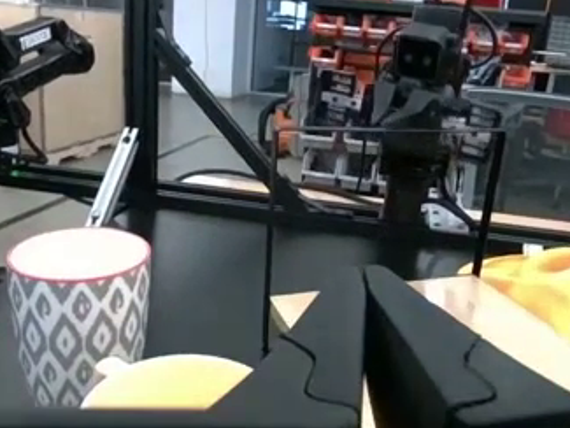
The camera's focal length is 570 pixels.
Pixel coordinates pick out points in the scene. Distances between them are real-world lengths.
(1) How far is the spot at pixel (214,316) located from the spot at pixel (293,283)?
Solution: 0.11 meters
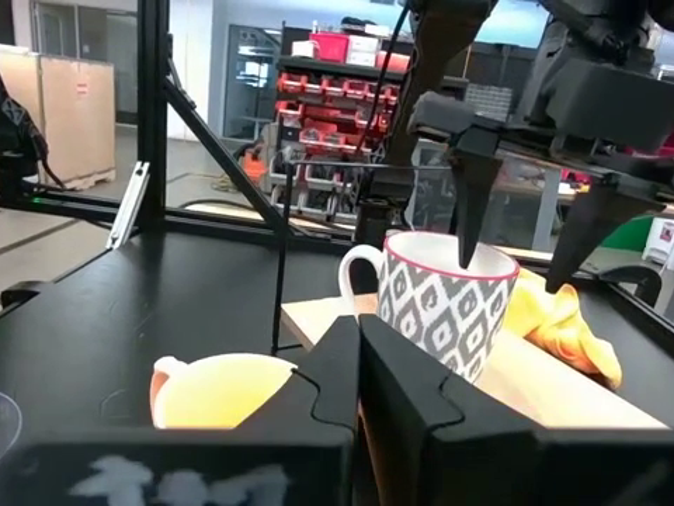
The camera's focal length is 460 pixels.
(2) How far is the spot at pixel (242,21) located from the spot at pixel (648,377)?
Solution: 4.58 meters
